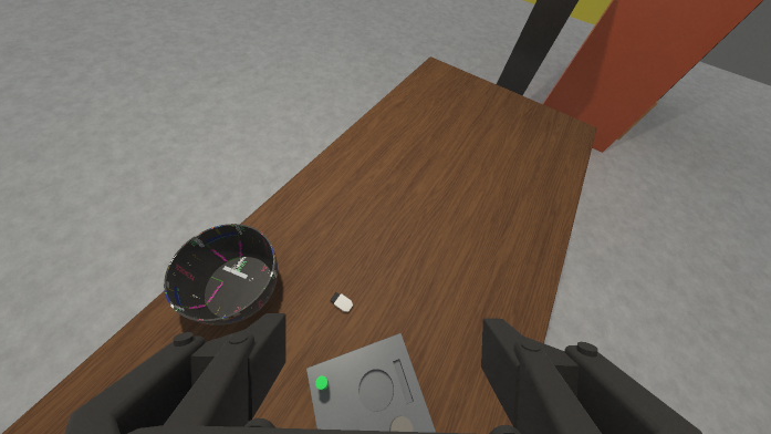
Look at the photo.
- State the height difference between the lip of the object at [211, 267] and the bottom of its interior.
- 7.6 cm
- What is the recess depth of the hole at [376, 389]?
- 0.8 cm
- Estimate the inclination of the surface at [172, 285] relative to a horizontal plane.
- 86 degrees
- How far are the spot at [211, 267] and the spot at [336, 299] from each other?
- 19.9 cm
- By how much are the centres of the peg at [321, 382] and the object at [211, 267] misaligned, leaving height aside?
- 19.0 cm
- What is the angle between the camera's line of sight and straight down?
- 32 degrees
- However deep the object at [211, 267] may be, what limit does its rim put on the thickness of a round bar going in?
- 12.8 cm
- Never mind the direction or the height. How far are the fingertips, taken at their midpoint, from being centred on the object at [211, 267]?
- 22.1 cm
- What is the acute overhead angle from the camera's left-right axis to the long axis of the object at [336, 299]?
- 31 degrees
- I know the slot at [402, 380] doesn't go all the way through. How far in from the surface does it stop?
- 0.7 cm
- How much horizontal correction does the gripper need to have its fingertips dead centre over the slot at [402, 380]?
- 6.3 cm
